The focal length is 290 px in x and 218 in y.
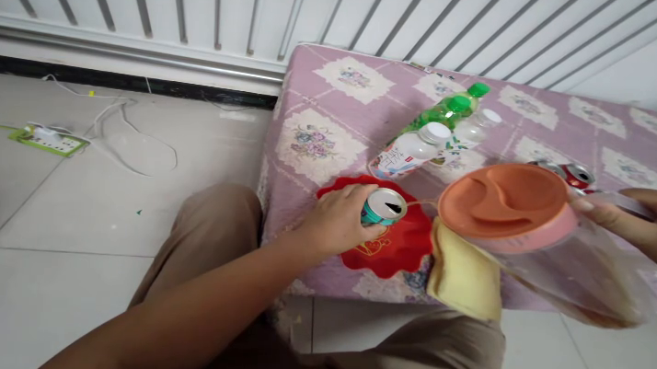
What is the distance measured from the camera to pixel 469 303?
452mm

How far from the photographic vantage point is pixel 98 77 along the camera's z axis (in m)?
0.935

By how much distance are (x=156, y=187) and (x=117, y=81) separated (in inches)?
22.61

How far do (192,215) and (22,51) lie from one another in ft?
3.362

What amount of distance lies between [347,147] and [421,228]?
22.6 cm

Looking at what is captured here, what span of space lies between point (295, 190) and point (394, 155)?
0.179 metres

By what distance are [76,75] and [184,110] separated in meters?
0.419

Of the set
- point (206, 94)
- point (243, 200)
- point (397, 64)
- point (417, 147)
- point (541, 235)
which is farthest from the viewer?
point (206, 94)

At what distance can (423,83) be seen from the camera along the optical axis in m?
0.795

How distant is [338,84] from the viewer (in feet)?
2.217

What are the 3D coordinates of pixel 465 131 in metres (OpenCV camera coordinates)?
(0.246, -0.127, 0.519)

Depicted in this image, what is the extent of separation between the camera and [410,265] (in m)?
0.456

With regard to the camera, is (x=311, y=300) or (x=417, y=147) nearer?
(x=417, y=147)

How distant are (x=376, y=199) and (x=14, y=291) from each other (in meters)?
0.950

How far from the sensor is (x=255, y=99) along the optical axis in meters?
1.118

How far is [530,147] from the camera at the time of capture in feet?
2.532

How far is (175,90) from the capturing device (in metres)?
1.039

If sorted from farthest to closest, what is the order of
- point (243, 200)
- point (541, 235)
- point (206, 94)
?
point (206, 94)
point (243, 200)
point (541, 235)

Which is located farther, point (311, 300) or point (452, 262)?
point (311, 300)

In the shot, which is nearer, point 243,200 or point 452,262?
point 452,262

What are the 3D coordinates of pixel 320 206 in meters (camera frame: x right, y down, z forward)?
(-0.011, 0.036, 0.406)

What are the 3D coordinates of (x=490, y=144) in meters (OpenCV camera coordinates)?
(0.400, -0.133, 0.731)

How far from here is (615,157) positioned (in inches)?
34.69
